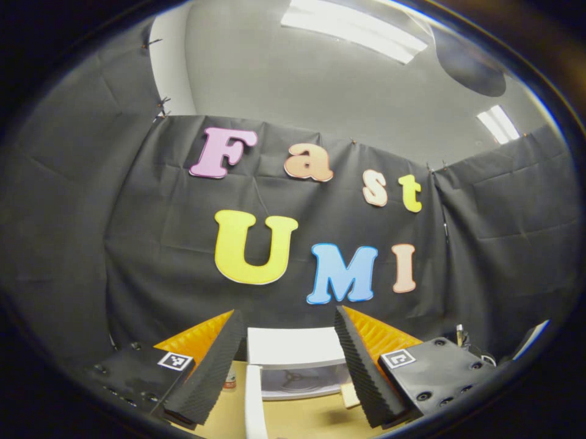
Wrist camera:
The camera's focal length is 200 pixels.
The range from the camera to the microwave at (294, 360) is 397 millimetres.
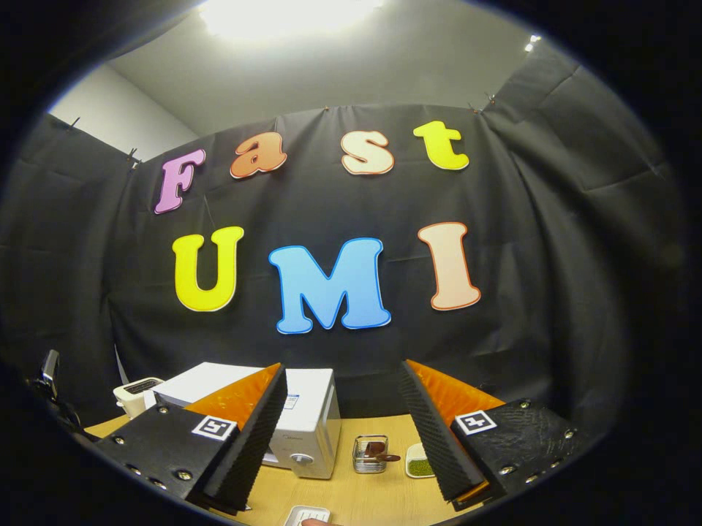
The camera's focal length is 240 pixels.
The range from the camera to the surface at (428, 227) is 712 millimetres.
